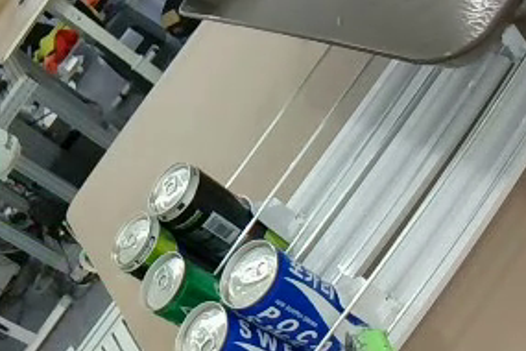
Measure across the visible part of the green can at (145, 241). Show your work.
Real span ≈ 5.1 cm
Endpoints: (119, 267), (161, 226)
Span in the image = √((161 - 119)² + (267 - 226)²) = 59 px
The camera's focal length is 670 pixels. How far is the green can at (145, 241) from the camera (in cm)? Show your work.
Distance from the camera = focal length × real span / span in the image = 670 × 5.1 / 59 = 57.9 cm
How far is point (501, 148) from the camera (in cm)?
51.3
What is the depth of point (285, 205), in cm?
64.4
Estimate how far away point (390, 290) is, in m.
0.527
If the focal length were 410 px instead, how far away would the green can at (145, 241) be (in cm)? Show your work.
Distance from the camera = focal length × real span / span in the image = 410 × 5.1 / 59 = 35.4 cm
